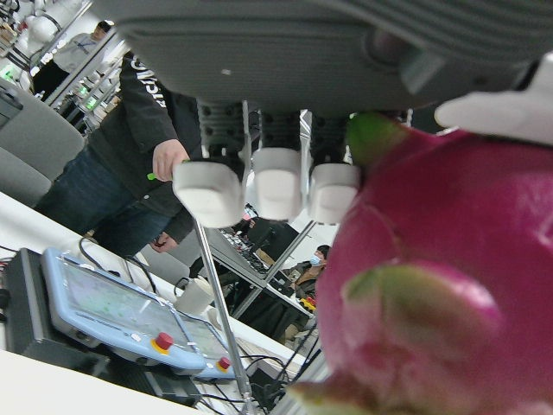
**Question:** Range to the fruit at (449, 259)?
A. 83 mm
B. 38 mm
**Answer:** A

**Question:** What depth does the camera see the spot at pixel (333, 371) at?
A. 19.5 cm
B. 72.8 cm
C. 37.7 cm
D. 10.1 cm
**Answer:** D

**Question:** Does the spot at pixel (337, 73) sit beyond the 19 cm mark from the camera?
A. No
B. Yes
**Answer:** A

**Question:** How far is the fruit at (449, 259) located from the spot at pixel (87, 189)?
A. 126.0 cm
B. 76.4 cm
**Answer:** A

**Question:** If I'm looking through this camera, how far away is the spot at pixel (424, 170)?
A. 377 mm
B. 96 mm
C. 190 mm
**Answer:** B

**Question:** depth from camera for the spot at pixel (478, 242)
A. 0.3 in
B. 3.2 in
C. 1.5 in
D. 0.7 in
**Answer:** B

